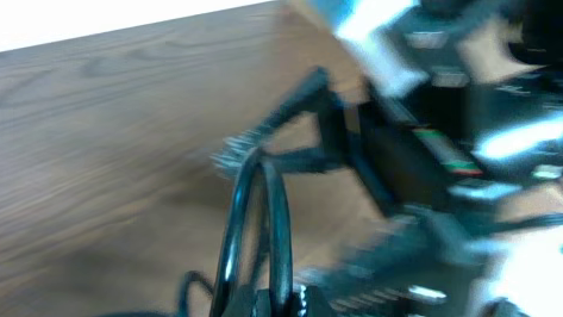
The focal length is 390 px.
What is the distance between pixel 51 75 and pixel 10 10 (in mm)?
99

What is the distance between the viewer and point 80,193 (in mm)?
448

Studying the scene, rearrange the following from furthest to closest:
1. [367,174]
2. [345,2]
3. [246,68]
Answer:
[246,68] → [367,174] → [345,2]

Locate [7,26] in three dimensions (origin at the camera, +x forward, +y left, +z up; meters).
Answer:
(0.551, 0.389, 0.187)

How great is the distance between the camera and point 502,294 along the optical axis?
1.786 ft

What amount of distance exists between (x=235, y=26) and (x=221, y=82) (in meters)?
0.209

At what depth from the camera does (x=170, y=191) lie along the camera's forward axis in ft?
1.609

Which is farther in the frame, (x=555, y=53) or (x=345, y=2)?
(x=555, y=53)

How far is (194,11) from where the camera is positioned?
2.645ft

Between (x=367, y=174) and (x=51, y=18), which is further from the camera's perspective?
(x=51, y=18)

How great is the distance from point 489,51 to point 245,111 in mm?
497

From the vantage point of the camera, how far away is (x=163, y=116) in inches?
22.73

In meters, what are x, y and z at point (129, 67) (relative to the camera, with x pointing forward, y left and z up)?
(0.630, 0.247, 0.147)

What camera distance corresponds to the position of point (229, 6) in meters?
0.874

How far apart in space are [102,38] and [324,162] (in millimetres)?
573

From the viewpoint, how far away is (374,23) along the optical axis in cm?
12.4

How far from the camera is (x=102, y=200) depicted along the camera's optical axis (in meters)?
0.451

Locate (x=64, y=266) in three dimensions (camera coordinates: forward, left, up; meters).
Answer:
(0.387, 0.220, -0.109)

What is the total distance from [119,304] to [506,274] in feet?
1.770

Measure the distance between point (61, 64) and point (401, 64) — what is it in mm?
597

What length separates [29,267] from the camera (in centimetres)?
37.5

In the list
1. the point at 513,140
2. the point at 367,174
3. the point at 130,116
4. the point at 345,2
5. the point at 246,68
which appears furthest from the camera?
the point at 246,68

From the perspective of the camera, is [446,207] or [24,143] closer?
[446,207]
